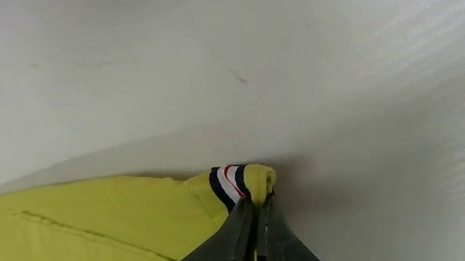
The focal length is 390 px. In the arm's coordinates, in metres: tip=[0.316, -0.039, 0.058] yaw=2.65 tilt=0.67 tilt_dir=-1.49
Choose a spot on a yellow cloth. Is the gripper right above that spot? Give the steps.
Yellow cloth: pixel (122, 224)
Going straight down, the gripper lands at: (290, 177)
Offset right in the image ≈ -0.097 m
Offset up in the image ≈ -0.039 m
Image right, in the arm's axes = (cos(yaw), sin(yaw)) = (cos(2.65), sin(2.65)) = (-0.882, 0.472)
Image up, in the arm's axes = (-sin(yaw), cos(yaw)) = (-0.472, -0.882)
Move = offset right * image right + offset up * image up = -0.097 * (-0.882, 0.472) + (-0.039) * (-0.472, -0.882) = (0.104, -0.011) m
Target = tip + move = (0.316, -0.039) + (0.104, -0.011) = (0.420, -0.050) m
Length of the move = sqrt(0.104^2 + (-0.011)^2) = 0.105 m
Lined up (within 0.02 m)? 0.105 >= 0.02, so no
